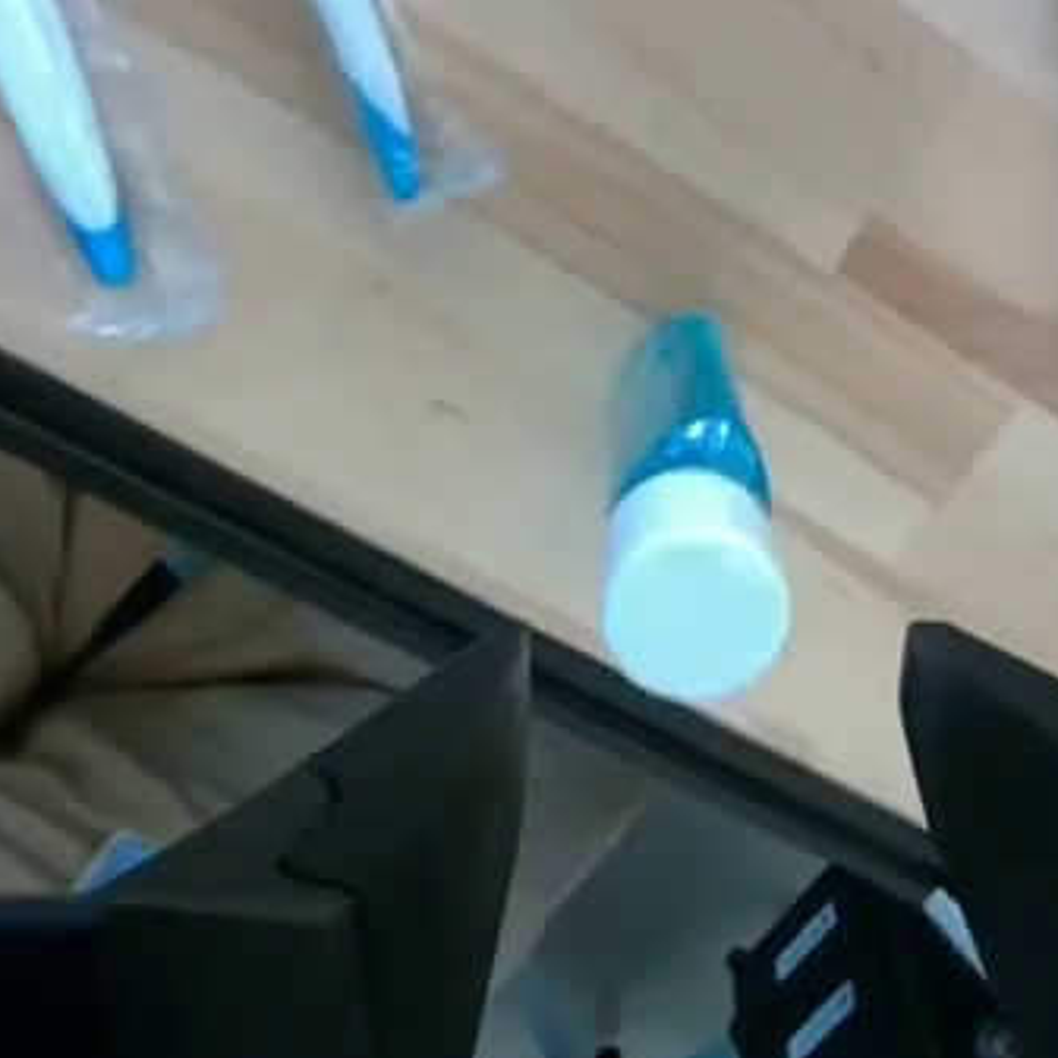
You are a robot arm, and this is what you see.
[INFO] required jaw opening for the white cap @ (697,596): 2.0 centimetres
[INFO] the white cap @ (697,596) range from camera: 11.4 centimetres
